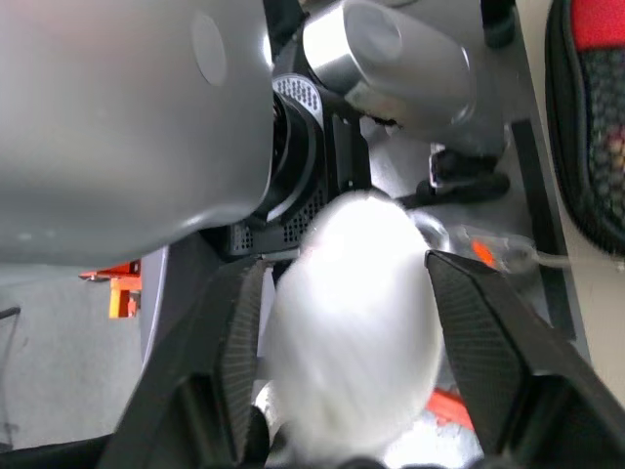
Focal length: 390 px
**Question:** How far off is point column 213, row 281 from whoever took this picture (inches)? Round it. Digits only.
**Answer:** 3

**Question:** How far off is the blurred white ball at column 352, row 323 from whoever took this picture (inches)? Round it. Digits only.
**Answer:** 4

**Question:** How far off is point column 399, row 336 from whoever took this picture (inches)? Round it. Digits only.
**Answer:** 4

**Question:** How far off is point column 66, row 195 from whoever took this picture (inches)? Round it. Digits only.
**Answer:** 4

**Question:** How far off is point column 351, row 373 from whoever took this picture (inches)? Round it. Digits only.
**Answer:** 4

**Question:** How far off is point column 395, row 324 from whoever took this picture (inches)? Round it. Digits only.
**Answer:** 4

